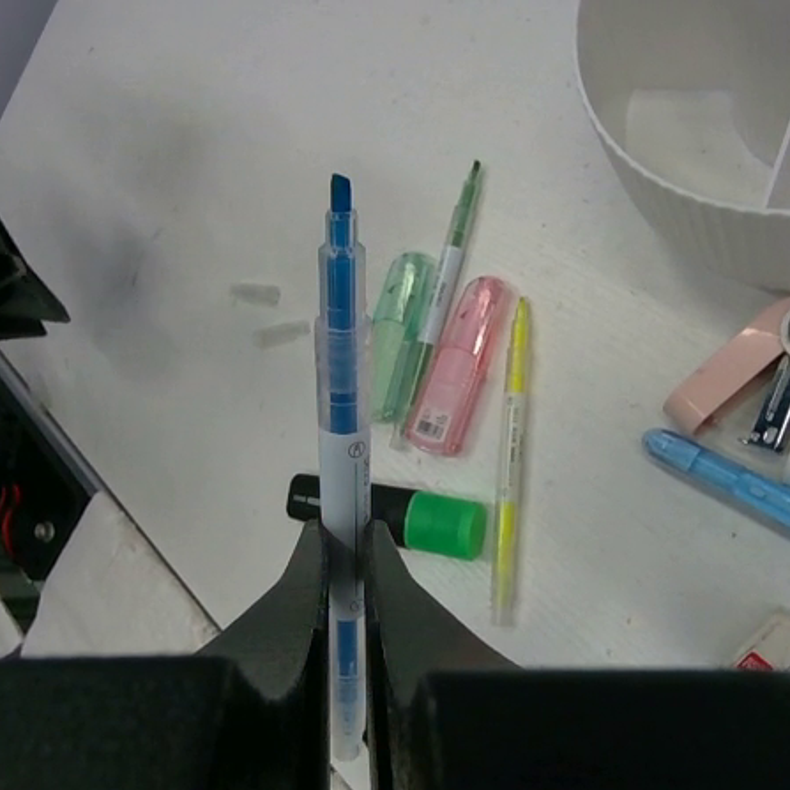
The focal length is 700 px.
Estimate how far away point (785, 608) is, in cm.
24.7
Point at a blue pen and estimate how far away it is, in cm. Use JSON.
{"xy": [341, 326], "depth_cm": 12.2}
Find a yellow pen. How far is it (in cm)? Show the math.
Position in the image: (511, 460)
Opposite edges: (501, 624), (521, 298)
Span in pixels = sqrt((521 - 501)^2 + (624 - 298)^2) = 327 px
Physical span: about 14.5 cm
Depth = focal length * physical span / span in pixels = 700 * 14.5 / 327 = 31.0 cm
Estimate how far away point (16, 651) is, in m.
0.47
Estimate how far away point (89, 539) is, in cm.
44.5
